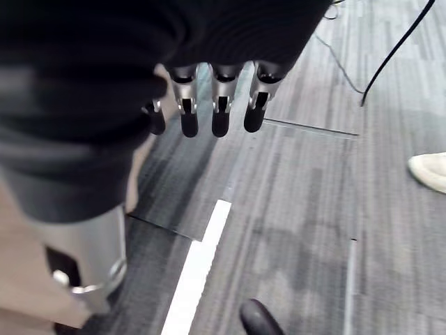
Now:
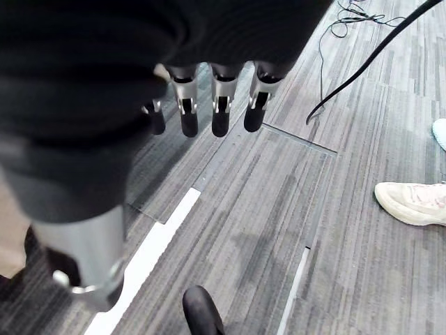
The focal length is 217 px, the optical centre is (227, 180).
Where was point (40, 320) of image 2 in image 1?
out of view
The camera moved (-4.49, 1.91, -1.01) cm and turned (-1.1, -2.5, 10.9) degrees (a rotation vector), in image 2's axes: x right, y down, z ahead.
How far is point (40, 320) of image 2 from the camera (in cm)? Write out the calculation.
Match in image 1: out of view, so can't triangulate
Depth ≈ 48.6 cm
